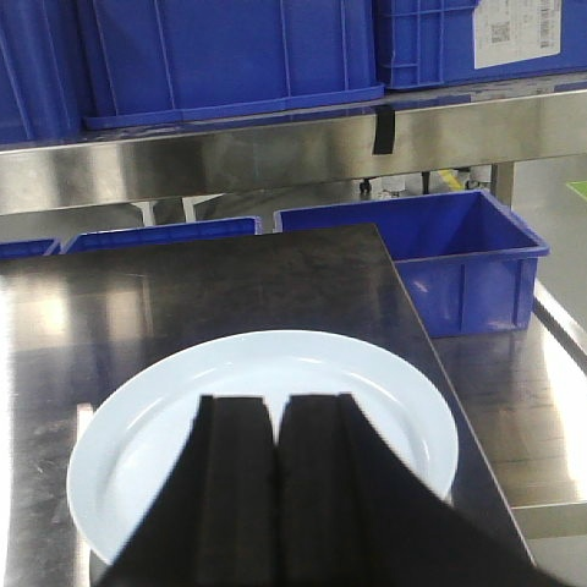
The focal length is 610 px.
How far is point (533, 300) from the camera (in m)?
1.247
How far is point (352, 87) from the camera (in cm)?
67.7
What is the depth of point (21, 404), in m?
0.374
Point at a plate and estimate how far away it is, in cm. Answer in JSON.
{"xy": [124, 455], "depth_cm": 31.8}
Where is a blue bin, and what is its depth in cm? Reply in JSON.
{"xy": [173, 60], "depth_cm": 67.7}
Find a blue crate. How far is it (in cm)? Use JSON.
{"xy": [426, 45], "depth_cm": 66.9}
